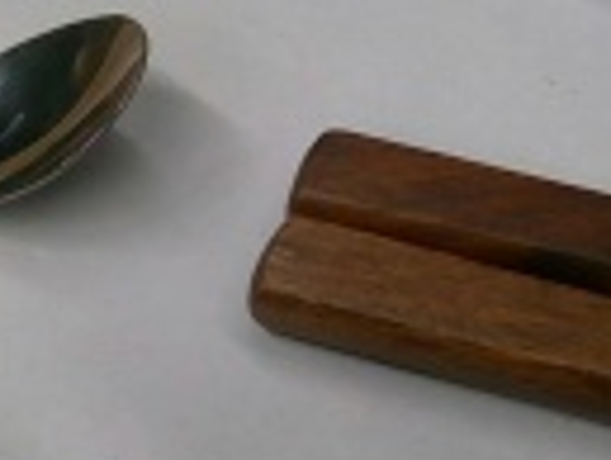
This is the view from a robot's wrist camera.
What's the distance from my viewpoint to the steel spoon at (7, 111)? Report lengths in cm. 15.4 centimeters
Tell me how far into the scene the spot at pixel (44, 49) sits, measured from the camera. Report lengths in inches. 6.3 inches
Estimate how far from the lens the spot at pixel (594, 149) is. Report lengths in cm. 16.1 centimeters
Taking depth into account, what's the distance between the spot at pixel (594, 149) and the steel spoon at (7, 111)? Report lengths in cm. 8.9 centimeters
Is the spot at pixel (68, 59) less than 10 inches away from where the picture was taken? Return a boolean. true
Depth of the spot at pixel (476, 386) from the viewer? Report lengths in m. 0.133 meters
